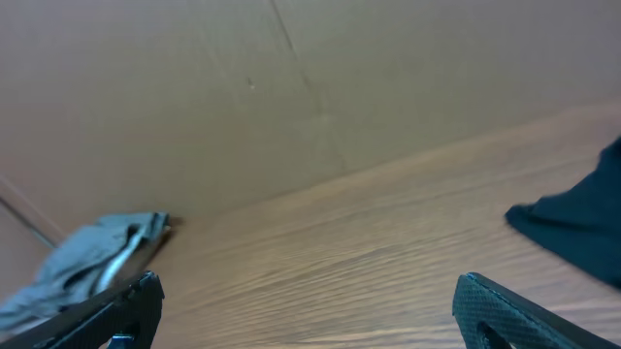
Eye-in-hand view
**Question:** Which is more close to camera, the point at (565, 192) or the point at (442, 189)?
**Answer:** The point at (565, 192)

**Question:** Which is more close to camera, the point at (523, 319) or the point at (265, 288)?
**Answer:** The point at (523, 319)

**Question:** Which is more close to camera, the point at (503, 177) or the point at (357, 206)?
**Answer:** The point at (503, 177)

